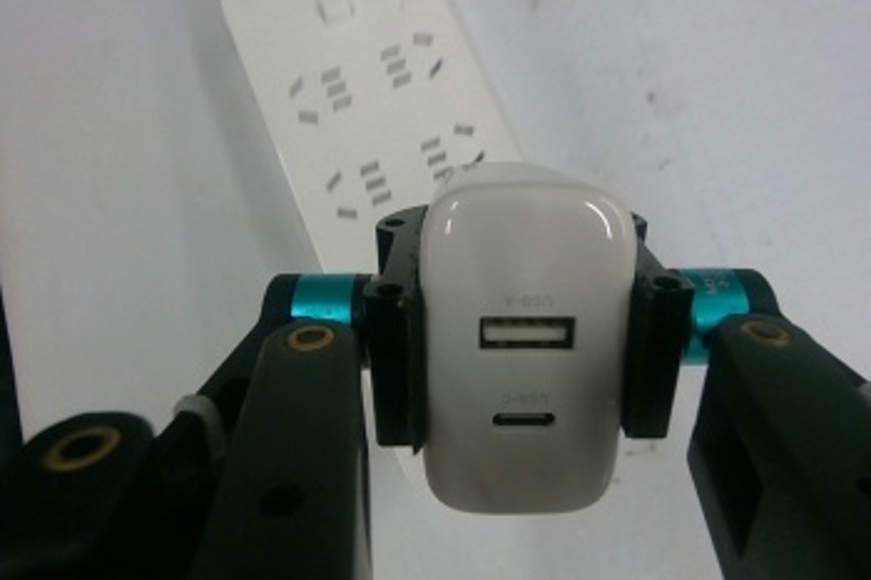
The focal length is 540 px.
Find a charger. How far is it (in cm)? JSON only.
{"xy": [531, 240], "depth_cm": 8.6}
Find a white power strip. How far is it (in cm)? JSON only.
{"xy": [377, 103], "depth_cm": 21.2}
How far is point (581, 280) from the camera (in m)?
0.087
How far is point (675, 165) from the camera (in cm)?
24.1
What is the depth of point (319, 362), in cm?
7.1
